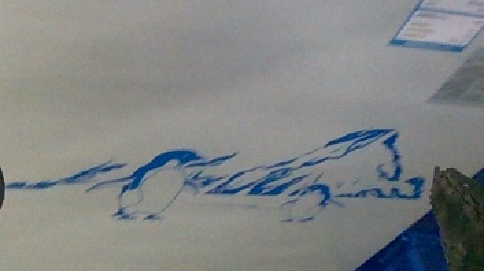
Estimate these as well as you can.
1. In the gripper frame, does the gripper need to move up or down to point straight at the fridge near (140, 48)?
Move down.
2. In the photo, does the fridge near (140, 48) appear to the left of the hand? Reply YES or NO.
YES.
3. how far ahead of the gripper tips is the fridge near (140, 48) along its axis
I'd say 24.1 centimeters.
